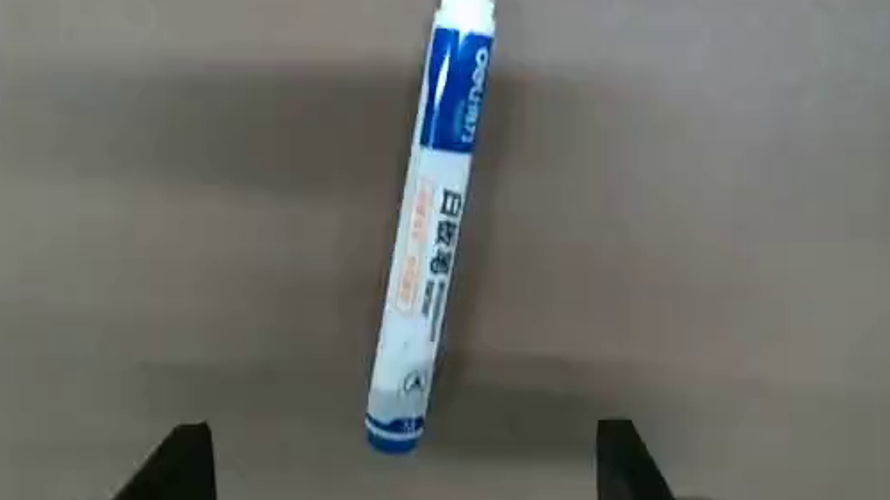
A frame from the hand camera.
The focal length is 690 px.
Input: How do I get my jaws over to the marker located at (433, 185)? Need all three directions.
(A) right by 0.005 metres, down by 0.054 metres, forward by 0.016 metres
(B) right by 0.005 metres, up by 0.054 metres, forward by 0.016 metres
Output: B
